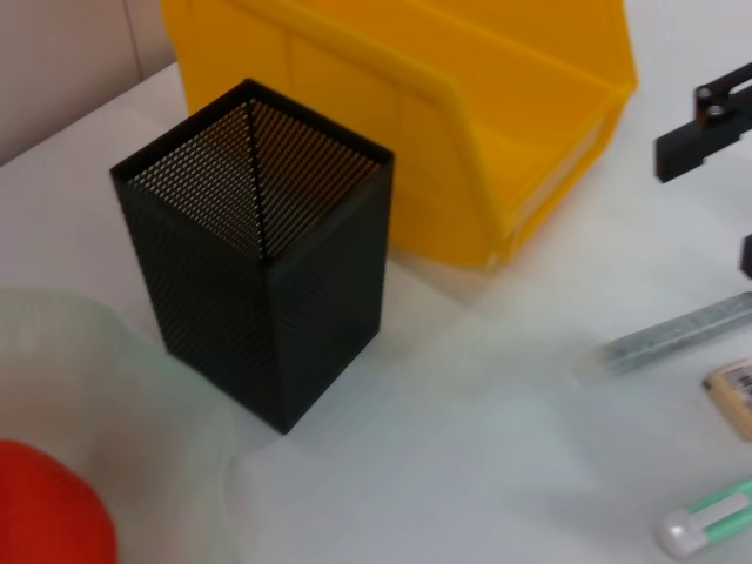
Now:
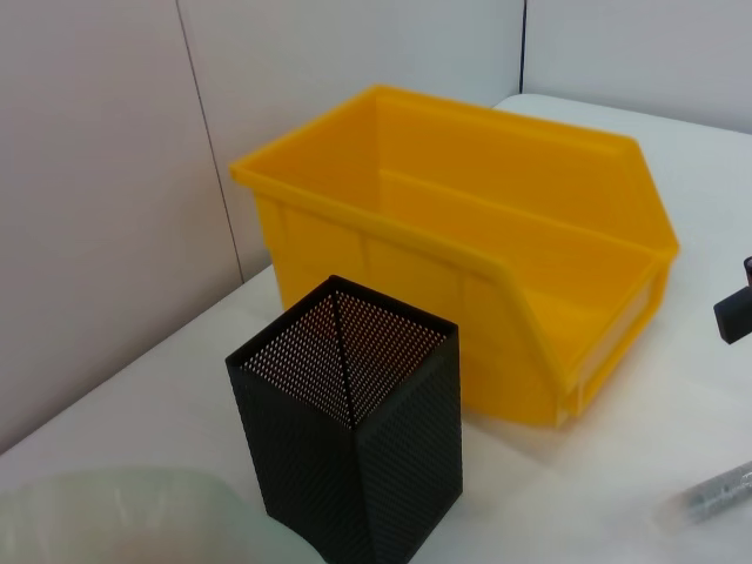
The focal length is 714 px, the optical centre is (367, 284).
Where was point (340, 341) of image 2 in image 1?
[254, 159]
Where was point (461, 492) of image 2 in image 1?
[377, 332]
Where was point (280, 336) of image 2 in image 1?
[180, 148]
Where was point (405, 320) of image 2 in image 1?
[334, 141]
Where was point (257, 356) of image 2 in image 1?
[152, 170]
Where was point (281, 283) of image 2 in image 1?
[186, 83]
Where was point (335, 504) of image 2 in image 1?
[240, 344]
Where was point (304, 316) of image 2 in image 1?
[212, 126]
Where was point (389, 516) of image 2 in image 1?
[300, 358]
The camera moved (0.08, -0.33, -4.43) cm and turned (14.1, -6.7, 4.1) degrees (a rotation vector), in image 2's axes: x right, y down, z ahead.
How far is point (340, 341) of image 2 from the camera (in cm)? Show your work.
In image 1: (254, 159)
Lens distortion: small
Without the rotation = (254, 159) rotated by (-14.1, 6.7, -4.1) degrees = (337, 342)
Parallax in x = 337 − 340 = -3 px, too small to triangulate
Depth ≈ 35.9 cm
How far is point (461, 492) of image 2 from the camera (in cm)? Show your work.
In image 1: (377, 332)
Lens distortion: small
Without the rotation = (377, 332) rotated by (-14.1, 6.7, -4.1) degrees = (474, 513)
Parallax in y = 513 − 492 = 21 px
Pixels from centre = 513 − 284 = 229 px
Depth = (focal length × move down − pixels from centre × move ahead) / parallax = (714 × (-0.33) − 229 × (-4.43)) / 21 = (-235.62 − (-1014.47)) / 21 = 778.85 / 21 = 37.1 cm
